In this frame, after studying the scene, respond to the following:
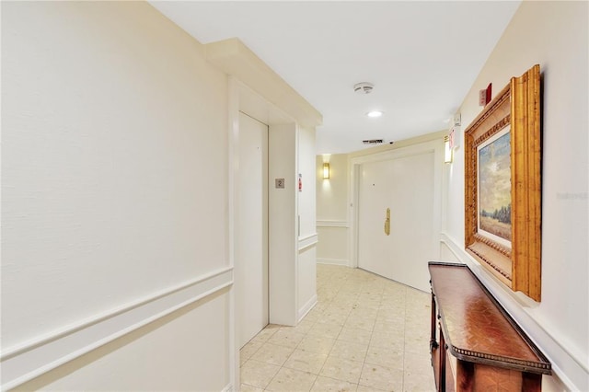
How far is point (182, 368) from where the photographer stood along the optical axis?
4.87ft

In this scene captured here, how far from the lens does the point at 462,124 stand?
8.34 feet

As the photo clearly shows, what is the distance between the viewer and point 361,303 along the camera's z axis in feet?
11.7

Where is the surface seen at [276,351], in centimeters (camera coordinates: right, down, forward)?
(-16, 136, 247)

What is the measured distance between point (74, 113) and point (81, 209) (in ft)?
1.11

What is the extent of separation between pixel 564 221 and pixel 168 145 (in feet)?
5.14

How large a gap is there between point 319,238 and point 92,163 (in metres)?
5.00

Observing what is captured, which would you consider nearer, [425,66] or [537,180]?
[537,180]

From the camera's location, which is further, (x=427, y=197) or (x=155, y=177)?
(x=427, y=197)

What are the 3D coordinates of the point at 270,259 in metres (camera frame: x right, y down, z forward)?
(-0.26, 0.68, 3.02)

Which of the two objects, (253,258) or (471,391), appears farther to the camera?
(253,258)

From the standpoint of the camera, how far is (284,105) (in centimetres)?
245

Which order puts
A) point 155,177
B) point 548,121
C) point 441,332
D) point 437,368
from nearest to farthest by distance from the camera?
1. point 548,121
2. point 155,177
3. point 441,332
4. point 437,368

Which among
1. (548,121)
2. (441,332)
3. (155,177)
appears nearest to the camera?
(548,121)

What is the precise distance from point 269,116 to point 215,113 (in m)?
0.99

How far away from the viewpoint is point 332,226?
5.67m

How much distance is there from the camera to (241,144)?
2561mm

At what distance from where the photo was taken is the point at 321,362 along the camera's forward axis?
2.29m

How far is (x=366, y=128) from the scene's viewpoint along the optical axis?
3.53 meters

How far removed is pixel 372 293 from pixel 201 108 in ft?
11.2

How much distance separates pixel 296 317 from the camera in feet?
9.73

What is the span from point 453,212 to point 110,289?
9.54ft

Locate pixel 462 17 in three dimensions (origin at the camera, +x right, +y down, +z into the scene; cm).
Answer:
(80, -85, 135)
